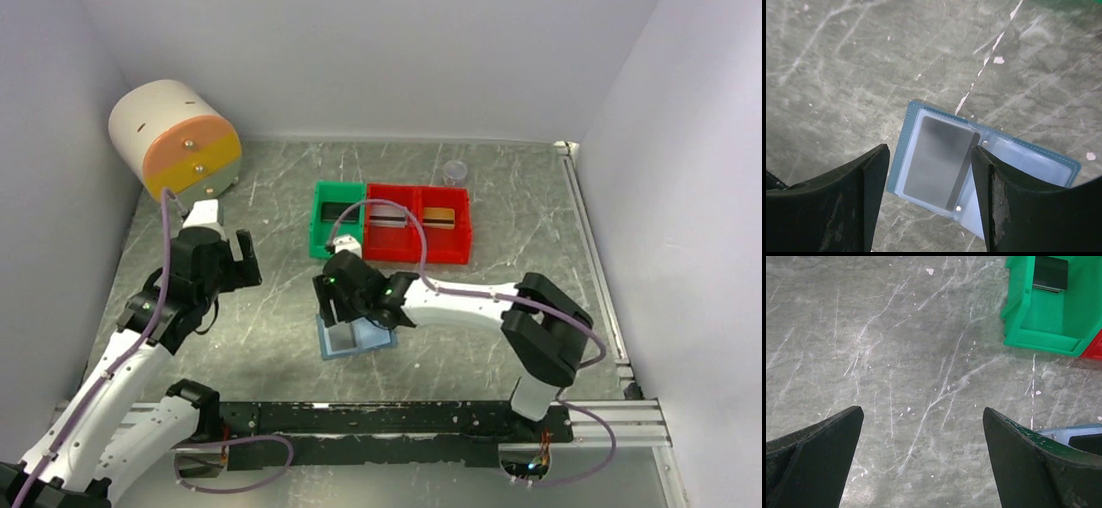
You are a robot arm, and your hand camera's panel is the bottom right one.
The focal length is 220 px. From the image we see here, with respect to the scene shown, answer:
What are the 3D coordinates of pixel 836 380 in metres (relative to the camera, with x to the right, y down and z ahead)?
(-0.141, -0.002, 0.317)

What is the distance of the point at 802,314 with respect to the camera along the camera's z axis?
32.3 centimetres

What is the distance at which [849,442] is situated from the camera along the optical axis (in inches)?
5.25

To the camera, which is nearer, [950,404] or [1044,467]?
[1044,467]

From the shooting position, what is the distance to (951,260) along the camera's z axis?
1.192ft

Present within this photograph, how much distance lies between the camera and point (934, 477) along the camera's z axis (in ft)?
1.04

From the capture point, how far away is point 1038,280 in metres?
0.36

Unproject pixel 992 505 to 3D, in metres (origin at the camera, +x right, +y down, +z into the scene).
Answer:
(0.086, 0.182, 0.321)

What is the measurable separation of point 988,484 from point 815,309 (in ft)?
1.20

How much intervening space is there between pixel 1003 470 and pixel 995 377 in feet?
0.78

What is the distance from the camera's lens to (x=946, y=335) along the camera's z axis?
346 millimetres

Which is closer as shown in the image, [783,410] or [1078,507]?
[1078,507]

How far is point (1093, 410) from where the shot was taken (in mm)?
359

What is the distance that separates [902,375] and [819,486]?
23.7 centimetres

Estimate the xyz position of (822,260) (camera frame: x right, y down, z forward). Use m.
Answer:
(-0.171, -0.187, 0.337)

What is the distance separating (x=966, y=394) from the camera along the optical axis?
0.34 m

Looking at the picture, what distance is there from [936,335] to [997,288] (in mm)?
132

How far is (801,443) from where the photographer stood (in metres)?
0.09

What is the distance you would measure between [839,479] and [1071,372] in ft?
1.23

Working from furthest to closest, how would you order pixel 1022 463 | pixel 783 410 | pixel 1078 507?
pixel 783 410 > pixel 1022 463 > pixel 1078 507

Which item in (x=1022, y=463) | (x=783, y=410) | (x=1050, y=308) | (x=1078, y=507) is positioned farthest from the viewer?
(x=1050, y=308)

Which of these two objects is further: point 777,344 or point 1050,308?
point 1050,308

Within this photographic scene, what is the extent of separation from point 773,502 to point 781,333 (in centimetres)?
31.7
